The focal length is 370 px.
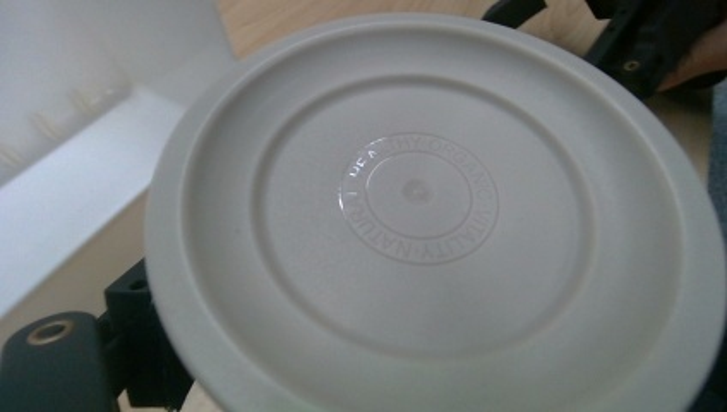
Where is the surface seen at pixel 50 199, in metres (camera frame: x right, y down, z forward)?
(-0.177, -0.004, 0.209)

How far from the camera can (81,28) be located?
0.707ft

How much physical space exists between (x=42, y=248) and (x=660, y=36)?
32.7 centimetres

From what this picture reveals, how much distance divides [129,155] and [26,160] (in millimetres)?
56

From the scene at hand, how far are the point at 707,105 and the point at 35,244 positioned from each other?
1.343ft

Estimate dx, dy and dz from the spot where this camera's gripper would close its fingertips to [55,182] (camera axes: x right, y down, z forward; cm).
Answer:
(-18.9, -2.1, 10.2)

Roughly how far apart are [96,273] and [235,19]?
0.768 feet

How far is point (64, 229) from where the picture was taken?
199mm

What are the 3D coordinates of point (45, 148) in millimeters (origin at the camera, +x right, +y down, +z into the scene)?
(-194, -35, 224)

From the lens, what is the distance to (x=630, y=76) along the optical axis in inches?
7.03

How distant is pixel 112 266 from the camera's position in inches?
7.37

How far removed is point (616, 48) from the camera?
187 millimetres

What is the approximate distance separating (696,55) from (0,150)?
0.382 meters

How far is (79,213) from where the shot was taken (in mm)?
204

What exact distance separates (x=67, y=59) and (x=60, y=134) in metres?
0.046

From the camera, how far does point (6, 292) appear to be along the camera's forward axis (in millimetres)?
179

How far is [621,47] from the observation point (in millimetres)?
188

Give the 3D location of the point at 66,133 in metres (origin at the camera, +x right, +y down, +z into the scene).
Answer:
(-0.187, -0.046, 0.231)

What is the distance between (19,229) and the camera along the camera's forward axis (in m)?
0.198
